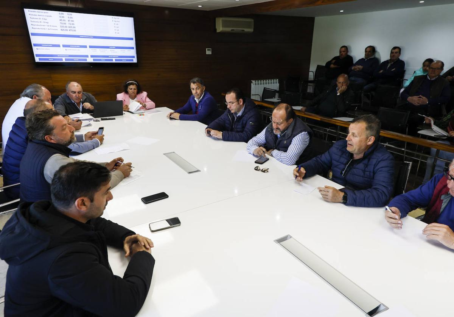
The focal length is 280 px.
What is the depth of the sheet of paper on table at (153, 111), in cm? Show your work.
Edge pixels: (145, 112), (160, 110)
True size ≈ 24.8 cm
Size in the image = √((160 − 145)² + (112 − 110)²) = 15 px
Depth = focal length × true size / size in the image = 280 × 24.8 / 15 = 462.9 cm
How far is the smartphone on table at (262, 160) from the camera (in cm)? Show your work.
Edge pixels: (254, 162), (268, 159)
True size ≈ 13.6 cm
Size in the image = √((268 − 254)² + (162 − 159)²) = 14 px
Depth = focal length × true size / size in the image = 280 × 13.6 / 14 = 272.0 cm
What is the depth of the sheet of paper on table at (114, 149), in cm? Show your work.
Edge pixels: (95, 152), (129, 146)
True size ≈ 34.6 cm
Size in the image = √((129 − 95)² + (152 − 146)²) = 35 px
Depth = focal length × true size / size in the image = 280 × 34.6 / 35 = 276.8 cm
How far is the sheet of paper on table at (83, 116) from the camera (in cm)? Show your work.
Edge pixels: (69, 116), (94, 118)
True size ≈ 37.4 cm
Size in the image = √((94 − 69)² + (118 − 116)²) = 25 px
Depth = focal length × true size / size in the image = 280 × 37.4 / 25 = 418.9 cm
